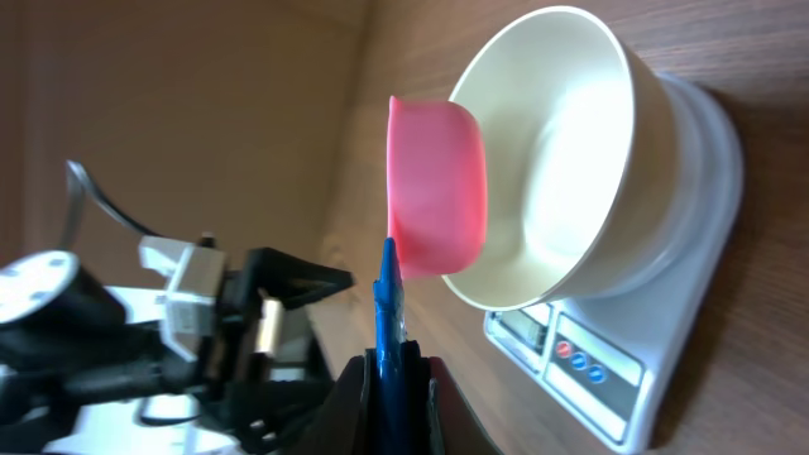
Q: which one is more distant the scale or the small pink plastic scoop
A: the scale
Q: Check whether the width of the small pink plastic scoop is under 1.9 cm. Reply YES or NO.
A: NO
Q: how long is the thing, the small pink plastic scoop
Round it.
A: about 6 cm
